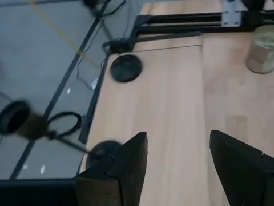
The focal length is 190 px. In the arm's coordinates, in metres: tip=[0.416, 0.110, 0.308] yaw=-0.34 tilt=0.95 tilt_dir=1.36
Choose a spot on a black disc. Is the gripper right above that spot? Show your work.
Black disc: at (125, 67)
Going straight down, the gripper lands at: (191, 186)
Offset right in the picture ≈ -0.104 m
Offset up in the picture ≈ 0.214 m
Picture right, in the arm's axes = (cos(yaw), sin(yaw)) = (cos(-0.34), sin(-0.34)) = (0.943, -0.333)
Picture up, in the arm's axes = (-sin(yaw), cos(yaw)) = (0.333, 0.943)
Move = offset right * picture right + offset up * picture up = -0.104 * (0.943, -0.333) + 0.214 * (0.333, 0.943) = (-0.027, 0.236) m
New position = tip + move = (0.416, 0.110) + (-0.027, 0.236) = (0.389, 0.346) m
Length of the move = sqrt((-0.027)^2 + 0.236^2) = 0.238 m
Lined up (within 0.02 m)? 0.238 >= 0.02, so no
